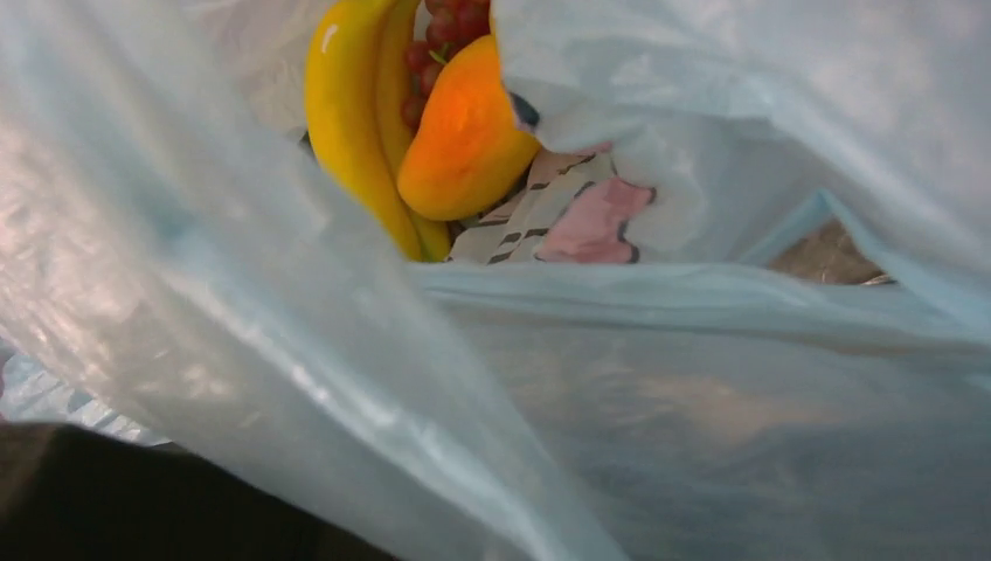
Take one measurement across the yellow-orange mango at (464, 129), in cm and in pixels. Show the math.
True span ≈ 6.2 cm
Opposite edges: (426, 103), (524, 171)
Span in pixels = √((524 − 426)² + (171 − 103)²) = 119 px
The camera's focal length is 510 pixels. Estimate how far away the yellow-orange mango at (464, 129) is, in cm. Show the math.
Depth = focal length × true span ÷ span in pixels = 510 × 6.2 ÷ 119 = 26.6 cm
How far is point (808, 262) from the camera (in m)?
0.189
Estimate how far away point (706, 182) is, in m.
0.172
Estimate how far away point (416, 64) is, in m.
0.290
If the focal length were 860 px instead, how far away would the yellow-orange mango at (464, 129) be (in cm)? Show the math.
Depth = focal length × true span ÷ span in pixels = 860 × 6.2 ÷ 119 = 44.8 cm
